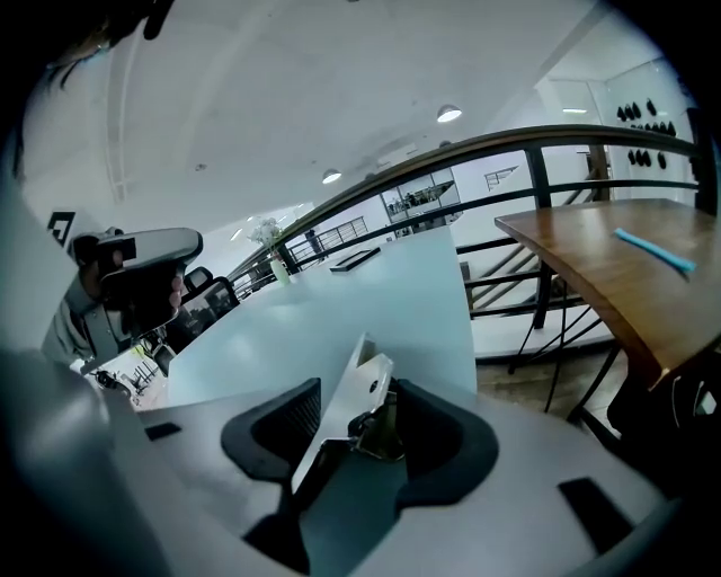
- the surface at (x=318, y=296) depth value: 40.0 cm
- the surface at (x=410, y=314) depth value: 19.6 cm
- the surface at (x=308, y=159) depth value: 336.0 cm
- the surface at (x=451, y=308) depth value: 17.3 cm
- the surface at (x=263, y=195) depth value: 327.5 cm
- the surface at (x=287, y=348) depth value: 24.3 cm
